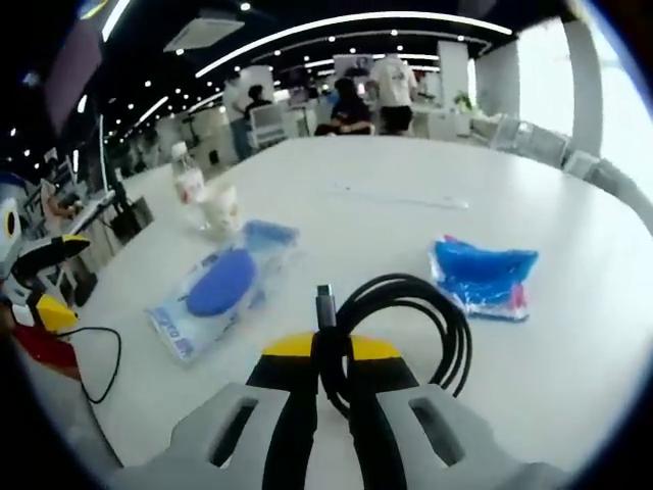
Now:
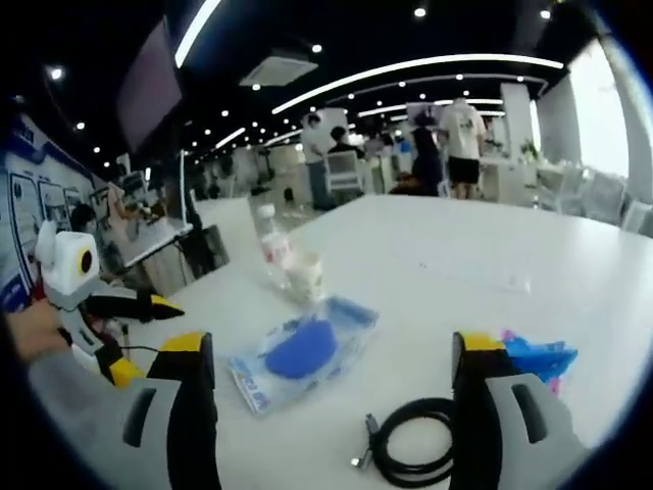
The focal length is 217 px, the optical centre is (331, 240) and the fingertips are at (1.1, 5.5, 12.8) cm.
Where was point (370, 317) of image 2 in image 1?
[288, 234]
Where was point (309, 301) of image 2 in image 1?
[227, 233]
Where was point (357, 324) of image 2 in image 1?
[276, 243]
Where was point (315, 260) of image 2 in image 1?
[228, 187]
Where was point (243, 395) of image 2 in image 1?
[166, 345]
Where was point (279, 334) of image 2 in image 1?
[198, 272]
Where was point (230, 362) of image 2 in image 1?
[150, 312]
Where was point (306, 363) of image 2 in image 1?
[226, 296]
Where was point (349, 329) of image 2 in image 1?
[268, 250]
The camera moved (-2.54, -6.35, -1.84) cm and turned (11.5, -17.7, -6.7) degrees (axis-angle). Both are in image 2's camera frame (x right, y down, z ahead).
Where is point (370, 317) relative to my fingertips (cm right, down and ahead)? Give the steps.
In image 1: (288, 234)
Lens distortion: too large to triangulate
Depth by eye ≈ 28.6 cm
Right of the camera ≈ 5.4 cm
Down from the camera ≈ 10.7 cm
Offset = (right, down, depth) - fingertips = (5.4, 10.7, 28.6) - (1.1, 5.5, 12.8) = (4.3, 5.2, 15.8) cm
Would the fingertips close on that exact spot? no
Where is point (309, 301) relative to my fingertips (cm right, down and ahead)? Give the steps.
In image 1: (227, 233)
Lens distortion: too large to triangulate
Depth by eye ≈ 38.5 cm
Right of the camera ≈ -3.9 cm
Down from the camera ≈ 11.2 cm
Offset = (right, down, depth) - fingertips = (-3.9, 11.2, 38.5) - (1.1, 5.5, 12.8) = (-5.0, 5.7, 25.7) cm
Would the fingertips close on that exact spot? no
